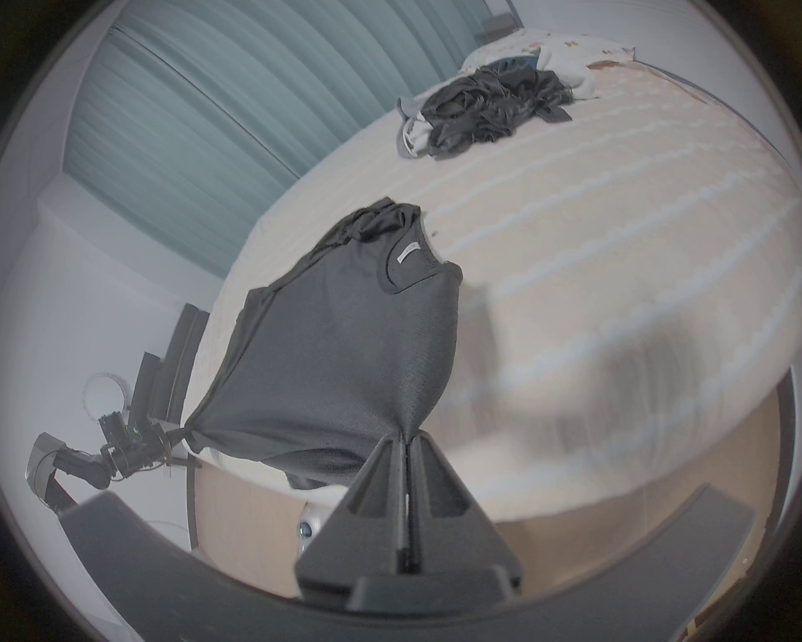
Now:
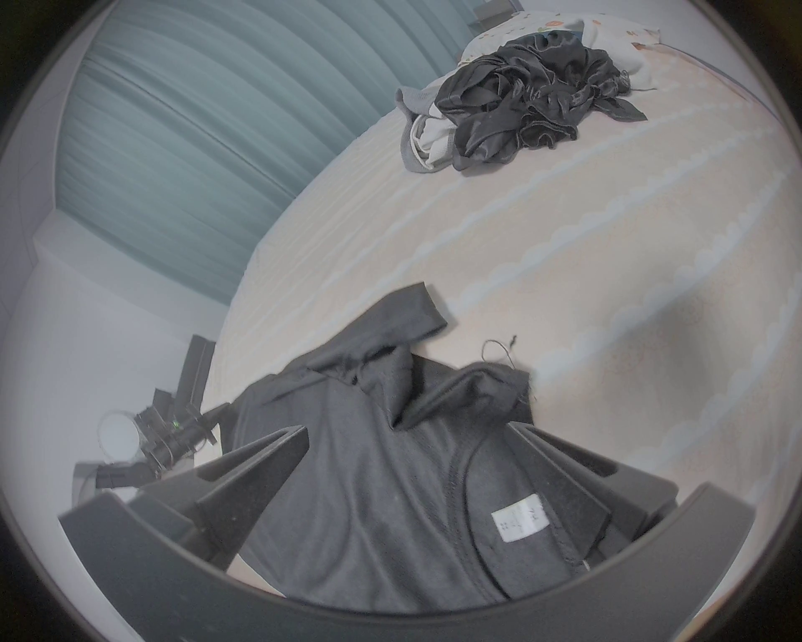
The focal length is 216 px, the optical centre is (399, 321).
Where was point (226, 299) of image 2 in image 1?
[221, 271]
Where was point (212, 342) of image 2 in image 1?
[204, 312]
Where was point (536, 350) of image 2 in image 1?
[455, 239]
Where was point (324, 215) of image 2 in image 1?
[331, 188]
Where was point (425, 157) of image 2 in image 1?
[411, 147]
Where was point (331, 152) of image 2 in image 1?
[335, 138]
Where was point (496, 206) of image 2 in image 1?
[449, 176]
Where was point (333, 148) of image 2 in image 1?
[337, 134]
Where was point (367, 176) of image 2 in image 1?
[369, 159]
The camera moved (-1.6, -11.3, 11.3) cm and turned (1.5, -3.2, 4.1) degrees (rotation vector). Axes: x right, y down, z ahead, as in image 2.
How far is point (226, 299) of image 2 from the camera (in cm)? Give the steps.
Same point in image 1: (221, 271)
Lens distortion: too large to triangulate
Estimated depth: about 203.8 cm
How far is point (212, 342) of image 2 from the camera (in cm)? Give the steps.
Same point in image 1: (204, 312)
Lens distortion: too large to triangulate
Estimated depth: about 186.9 cm
